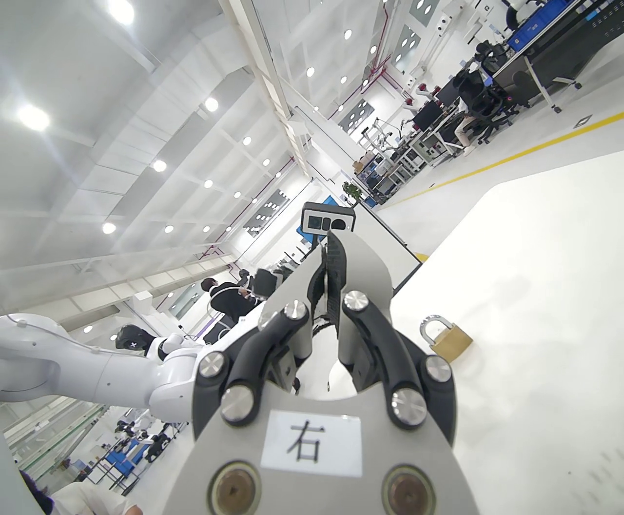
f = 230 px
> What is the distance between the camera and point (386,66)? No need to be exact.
6.44m
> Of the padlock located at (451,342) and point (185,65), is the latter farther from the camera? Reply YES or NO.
YES
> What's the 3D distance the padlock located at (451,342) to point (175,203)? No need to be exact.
5.54m
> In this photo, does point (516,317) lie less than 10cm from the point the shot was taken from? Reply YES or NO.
NO
